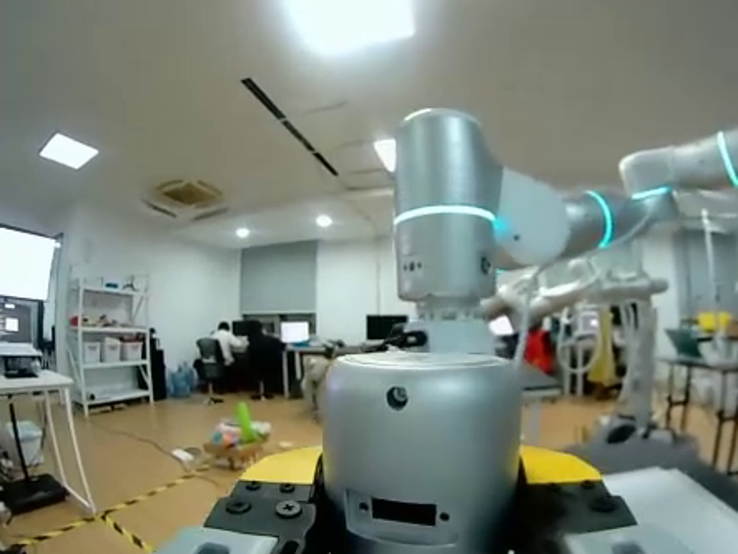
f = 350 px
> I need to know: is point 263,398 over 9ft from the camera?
yes
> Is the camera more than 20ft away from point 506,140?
no
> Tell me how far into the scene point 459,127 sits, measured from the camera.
Approximately 1ft.
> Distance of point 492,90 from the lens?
Roughly 7ft.
